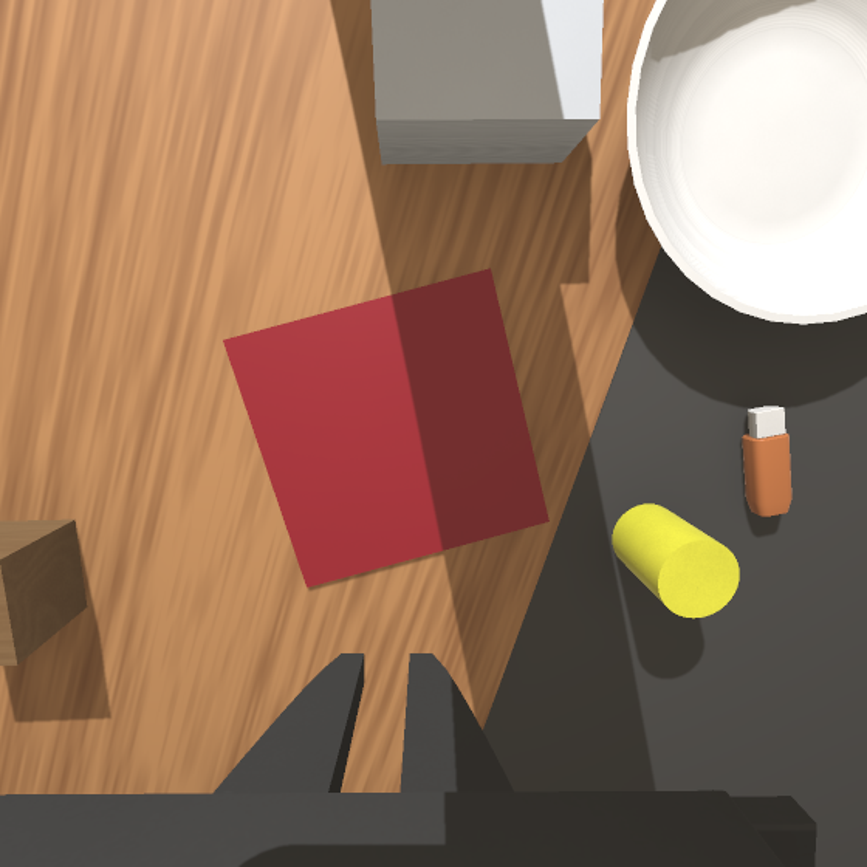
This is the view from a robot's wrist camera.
What's the remaining forward stroke to the block at 485,79? Tell me briefly. Approx. 3.0 centimetres.
Shift needed to aim at the cylinder, excluding any forward motion? Tell me briefly. Just 10.1 centimetres to the right and 1.2 centimetres up.
sideways + vertical offset from gripper axis to the block at 485,79
Answer in a sentence. Shift 2.8 centimetres to the right and 16.7 centimetres up.
how far from the plug are the gripper tips right now
Answer in a sentence. It measures 17.6 centimetres.
in gripper frame, up/down to the bowl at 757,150? Tell me briefly. Should be 16.6 centimetres up.
